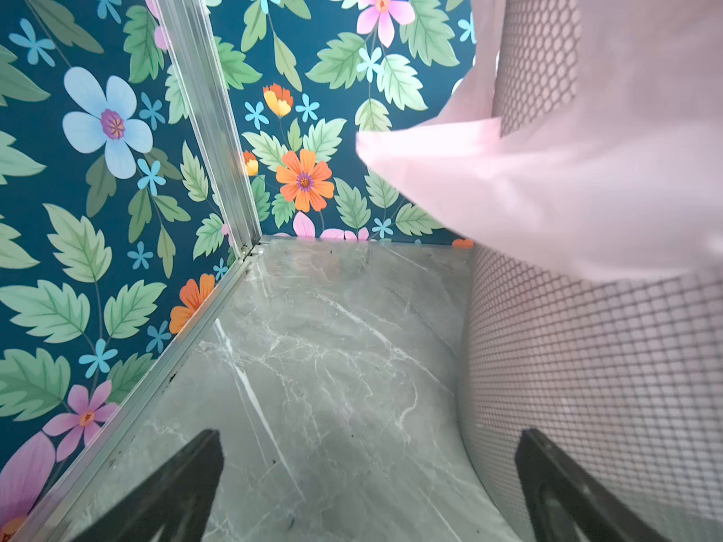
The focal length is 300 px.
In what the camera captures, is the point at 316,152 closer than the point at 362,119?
No

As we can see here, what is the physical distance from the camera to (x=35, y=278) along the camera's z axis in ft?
0.821

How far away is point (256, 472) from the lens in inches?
8.68

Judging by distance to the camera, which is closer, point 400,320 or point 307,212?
point 400,320

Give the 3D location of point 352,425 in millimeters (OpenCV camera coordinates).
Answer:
(-7, 116, 243)

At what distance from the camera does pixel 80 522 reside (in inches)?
8.06

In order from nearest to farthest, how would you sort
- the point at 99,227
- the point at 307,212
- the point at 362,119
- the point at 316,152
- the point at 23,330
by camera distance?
the point at 23,330, the point at 99,227, the point at 362,119, the point at 316,152, the point at 307,212

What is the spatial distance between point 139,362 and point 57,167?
0.194 meters

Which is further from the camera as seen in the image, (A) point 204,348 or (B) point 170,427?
(A) point 204,348

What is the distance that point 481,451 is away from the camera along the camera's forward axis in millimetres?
199

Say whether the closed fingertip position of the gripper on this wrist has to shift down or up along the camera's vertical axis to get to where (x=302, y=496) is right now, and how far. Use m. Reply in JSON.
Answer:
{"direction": "down", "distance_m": 0.093}

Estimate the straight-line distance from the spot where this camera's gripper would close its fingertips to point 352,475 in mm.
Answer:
148

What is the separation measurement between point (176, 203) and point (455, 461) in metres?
0.399

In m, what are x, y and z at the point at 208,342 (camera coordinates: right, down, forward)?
(-0.158, 0.069, 0.318)

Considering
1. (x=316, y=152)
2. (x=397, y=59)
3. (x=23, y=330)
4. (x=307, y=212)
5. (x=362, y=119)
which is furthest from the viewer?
(x=307, y=212)

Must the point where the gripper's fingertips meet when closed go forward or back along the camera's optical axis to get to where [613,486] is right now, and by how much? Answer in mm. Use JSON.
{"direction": "forward", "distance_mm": 30}

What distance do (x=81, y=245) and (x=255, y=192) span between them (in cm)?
23.5

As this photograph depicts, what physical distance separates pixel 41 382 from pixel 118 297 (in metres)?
0.087

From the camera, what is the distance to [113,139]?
0.999 ft

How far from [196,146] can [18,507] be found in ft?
1.219

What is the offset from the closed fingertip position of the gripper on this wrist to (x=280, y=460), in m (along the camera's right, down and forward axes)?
(-0.063, 0.080, 0.133)

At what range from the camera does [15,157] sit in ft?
0.769

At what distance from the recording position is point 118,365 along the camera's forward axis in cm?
32.0

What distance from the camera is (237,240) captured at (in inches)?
19.28

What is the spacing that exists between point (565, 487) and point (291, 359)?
10.12 inches

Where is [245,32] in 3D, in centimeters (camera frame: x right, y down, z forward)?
(-13.7, -26.5, 36.7)

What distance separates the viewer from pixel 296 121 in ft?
1.350
